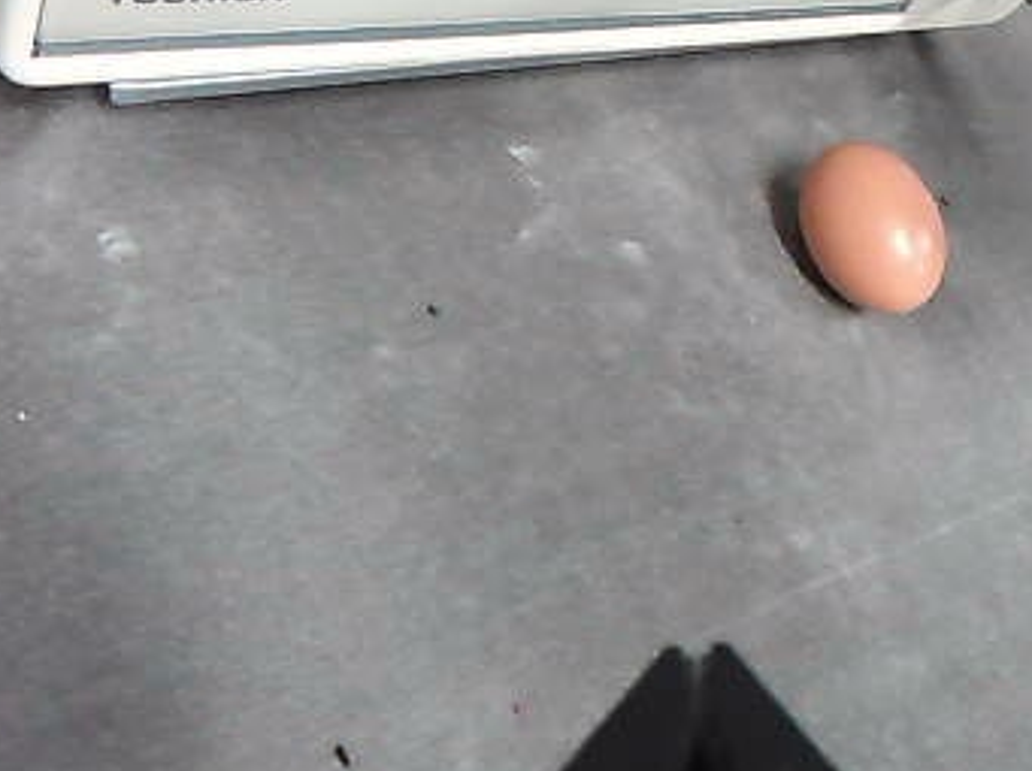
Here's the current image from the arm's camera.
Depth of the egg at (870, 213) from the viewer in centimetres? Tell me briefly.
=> Around 43.6 cm.
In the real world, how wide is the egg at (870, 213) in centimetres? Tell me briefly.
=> I'd say 4.6 cm.
